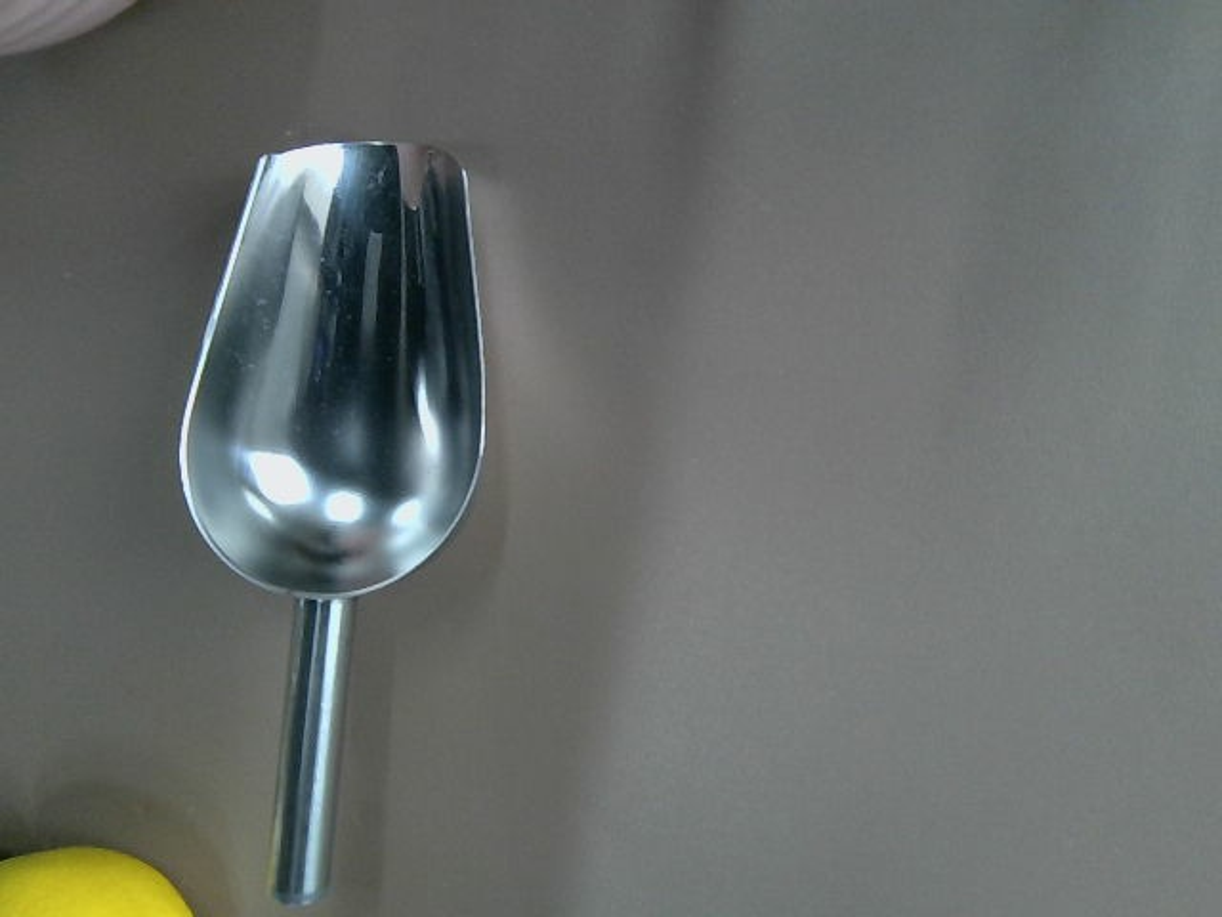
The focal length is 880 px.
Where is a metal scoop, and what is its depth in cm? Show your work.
Position in the image: (333, 425)
Edges: (183, 481), (439, 545)
Size in pixels = √((439 - 183)² + (545 - 481)²) = 264 px
True size ≈ 8.4 cm
Depth = focal length · true size / size in pixels = 880 · 8.4 / 264 = 28.0 cm
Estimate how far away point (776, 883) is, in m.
0.301
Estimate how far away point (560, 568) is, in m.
0.301
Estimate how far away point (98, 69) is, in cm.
30.9
